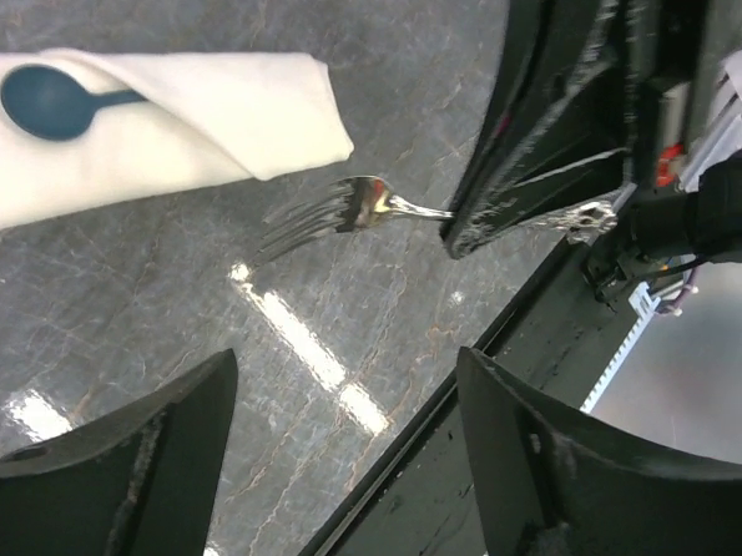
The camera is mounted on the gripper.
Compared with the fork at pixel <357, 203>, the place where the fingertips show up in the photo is lower.
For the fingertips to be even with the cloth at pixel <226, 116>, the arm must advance 20.6 cm.
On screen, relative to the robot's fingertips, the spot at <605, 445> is lower.
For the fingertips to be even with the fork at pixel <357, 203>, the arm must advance 6.9 cm.
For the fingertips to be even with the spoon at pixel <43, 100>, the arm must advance 17.2 cm.
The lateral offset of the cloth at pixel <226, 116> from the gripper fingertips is 7.8 cm left.
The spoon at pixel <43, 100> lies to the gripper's left.
